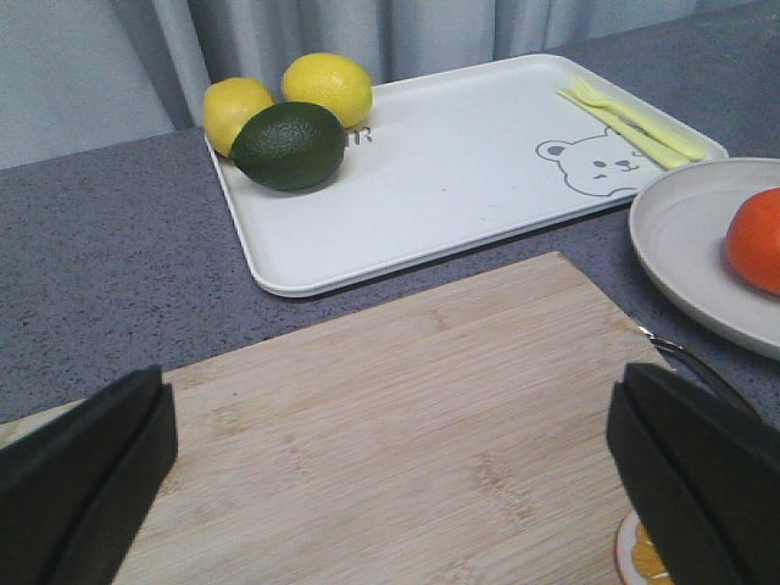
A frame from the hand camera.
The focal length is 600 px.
How much approach distance remains between the fingertips and the orange at pixel (x=753, y=230) (millimetres)? Just the number.
238
Check whether the orange at pixel (x=753, y=230) lies right of the TCP.
Yes.
What is the current distance between the fingertips and the plate at pixel (x=680, y=213) (millimetres)? Just the number.
378
